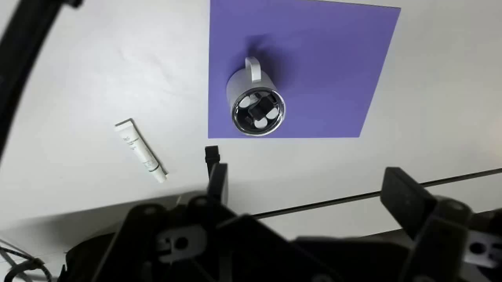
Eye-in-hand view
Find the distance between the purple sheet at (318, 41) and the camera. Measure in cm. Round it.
approximately 50 cm

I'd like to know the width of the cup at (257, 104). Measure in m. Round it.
approximately 0.08 m

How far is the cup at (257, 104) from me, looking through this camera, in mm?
approximately 442 mm

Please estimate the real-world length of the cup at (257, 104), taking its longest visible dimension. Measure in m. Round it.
approximately 0.12 m

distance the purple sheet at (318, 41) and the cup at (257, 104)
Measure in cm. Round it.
approximately 17 cm

